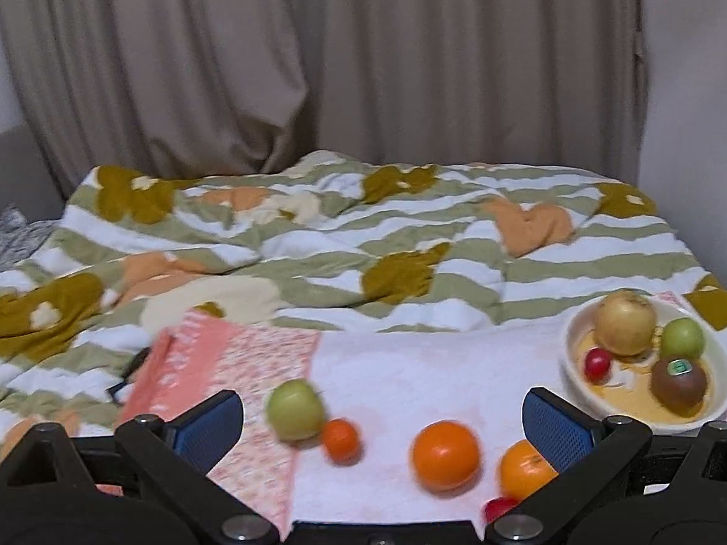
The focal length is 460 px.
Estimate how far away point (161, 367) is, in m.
0.472
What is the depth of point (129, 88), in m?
1.245
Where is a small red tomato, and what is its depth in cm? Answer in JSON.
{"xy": [599, 359], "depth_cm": 41.6}
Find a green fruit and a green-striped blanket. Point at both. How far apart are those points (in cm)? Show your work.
Green fruit: pixel (293, 409), depth ≈ 38.3 cm
Green-striped blanket: pixel (335, 242), depth ≈ 101.3 cm
Difference in the image plane ≈ 20.9 cm
Depth difference = 101.3 - 38.3 = 63.0 cm
Total distance = sqrt(difference in the image plane^2 + depth difference^2) = sqrt(20.9^2 + 63.0^2) = 66.4 cm
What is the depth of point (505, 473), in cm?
32.4
